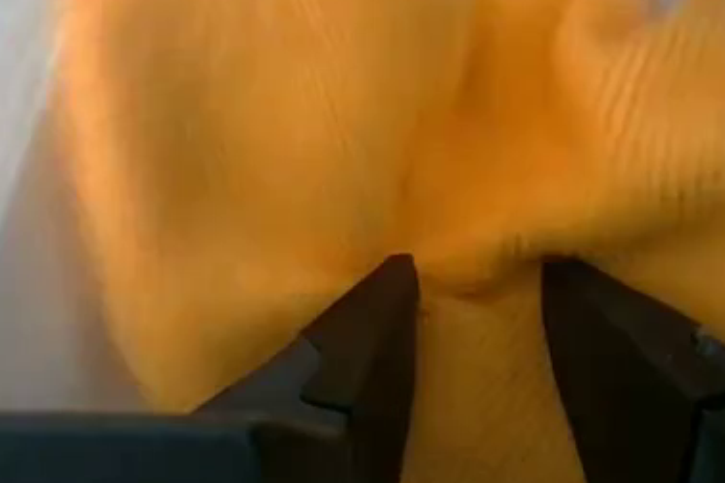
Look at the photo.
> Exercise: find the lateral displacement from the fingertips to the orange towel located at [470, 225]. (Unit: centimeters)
left: 0.1 centimetres
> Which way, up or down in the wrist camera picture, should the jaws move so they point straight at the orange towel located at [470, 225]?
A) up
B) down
A
